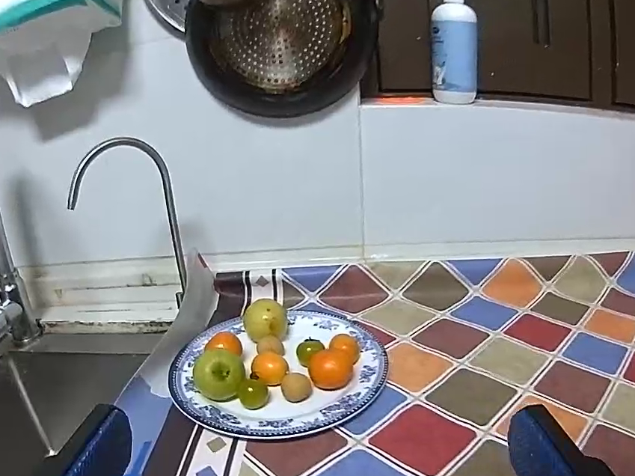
- need width of the green fruit at (218,371)
In centimetres, please.
= 4.6
- Range to the plate at (285,418) in centimetres?
= 38.3
